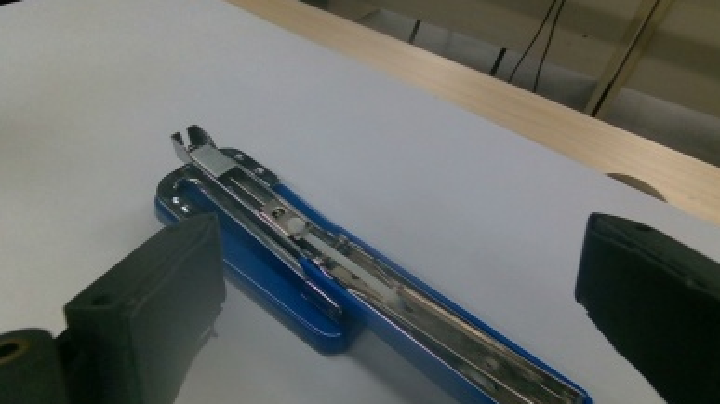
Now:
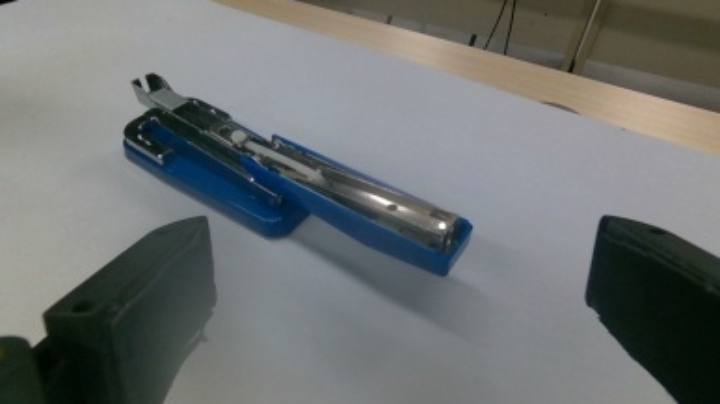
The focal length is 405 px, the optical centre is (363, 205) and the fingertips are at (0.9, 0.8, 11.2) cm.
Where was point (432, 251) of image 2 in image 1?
out of view
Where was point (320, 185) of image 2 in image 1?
[399, 312]
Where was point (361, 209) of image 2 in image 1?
[447, 356]
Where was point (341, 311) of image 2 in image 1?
out of view
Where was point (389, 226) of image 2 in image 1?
[478, 380]
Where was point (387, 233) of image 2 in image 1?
[477, 393]
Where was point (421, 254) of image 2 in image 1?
out of view
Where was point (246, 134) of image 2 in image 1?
[304, 222]
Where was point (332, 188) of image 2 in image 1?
[412, 320]
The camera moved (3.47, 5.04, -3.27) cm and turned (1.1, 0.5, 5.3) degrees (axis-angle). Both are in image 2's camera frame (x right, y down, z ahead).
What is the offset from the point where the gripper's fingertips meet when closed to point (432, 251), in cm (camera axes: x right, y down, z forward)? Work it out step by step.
Same point in image 1: out of view, so can't triangulate
Depth by eye ≈ 15.4 cm
Right of the camera = (x − centre x) × depth / focal length = (432 − 363) × 15.4 / 405 = 2.6 cm
Down from the camera = (y − centre y) × depth / focal length = (251 − 205) × 15.4 / 405 = 1.7 cm
From the fingertips = (right, down, depth) − fingertips = (2.6, 1.7, 15.4) − (0.9, 0.8, 11.2) = (1.7, 0.9, 4.2) cm
If I closed now, would that point be between the fingertips? no
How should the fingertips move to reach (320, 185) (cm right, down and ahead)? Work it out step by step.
Same point in image 1: (399, 312)
Lens distortion: small
With the camera's turn undone = (399, 312) rotated by (-1.1, -0.5, -5.3) degrees = (406, 317)
Disparity in y = 317 − 185 = 132 px
Pixels from centre = 317 − 205 = 112 px
Depth = (focal length × move down − pixels from centre × move ahead) / disparity = (405 × 5.04 − 112 × (-3.27)) / 132 = (2041.2 − (-366.24)) / 132 = 2407.44 / 132 = 18.2 cm
Right of the camera = (x − centre x) × depth / focal length = (320 − 363) × 18.2 / 405 = -1.9 cm
Down from the camera = (y − centre y) × depth / focal length = (185 − 205) × 18.2 / 405 = -0.9 cm
From the fingertips = (right, down, depth) − fingertips = (-1.9, -0.9, 18.2) − (0.9, 0.8, 11.2) = (-2.8, -1.7, 7.0) cm
If I closed now, would that point be between the fingertips? no
